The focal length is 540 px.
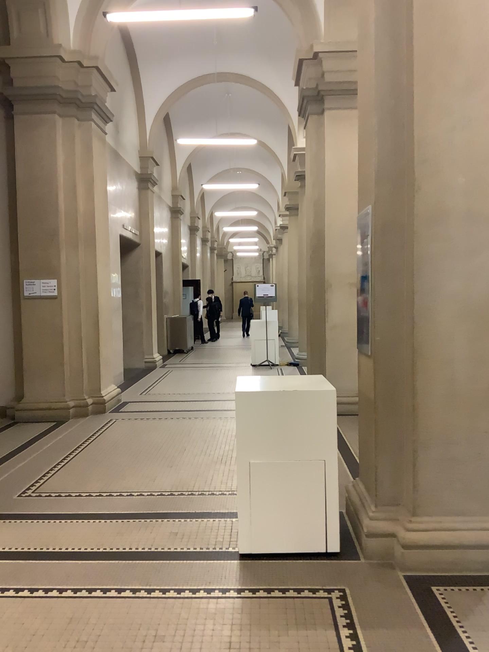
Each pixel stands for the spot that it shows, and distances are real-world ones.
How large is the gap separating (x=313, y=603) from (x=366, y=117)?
8.78 ft

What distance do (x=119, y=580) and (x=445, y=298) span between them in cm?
238

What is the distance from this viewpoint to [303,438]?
10.5 ft

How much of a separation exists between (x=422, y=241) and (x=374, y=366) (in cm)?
80

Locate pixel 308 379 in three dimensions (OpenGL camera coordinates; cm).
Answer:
(40, -37, -334)

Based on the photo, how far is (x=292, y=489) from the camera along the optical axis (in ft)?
10.5

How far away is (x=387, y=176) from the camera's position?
3135mm

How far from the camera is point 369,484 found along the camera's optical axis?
11.0 feet

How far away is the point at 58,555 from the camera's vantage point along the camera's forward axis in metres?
3.25

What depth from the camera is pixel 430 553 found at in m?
3.01

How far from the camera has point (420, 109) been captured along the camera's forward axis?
299cm

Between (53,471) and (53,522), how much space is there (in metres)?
1.08

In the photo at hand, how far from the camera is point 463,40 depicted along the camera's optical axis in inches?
117

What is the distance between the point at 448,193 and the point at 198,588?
8.28 feet

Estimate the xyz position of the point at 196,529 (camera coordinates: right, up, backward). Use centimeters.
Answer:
(-31, -138, -355)

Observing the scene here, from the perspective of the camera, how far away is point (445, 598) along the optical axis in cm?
275

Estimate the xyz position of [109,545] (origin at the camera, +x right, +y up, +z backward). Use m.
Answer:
(-0.83, -1.41, -3.37)

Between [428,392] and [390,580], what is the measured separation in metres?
1.04
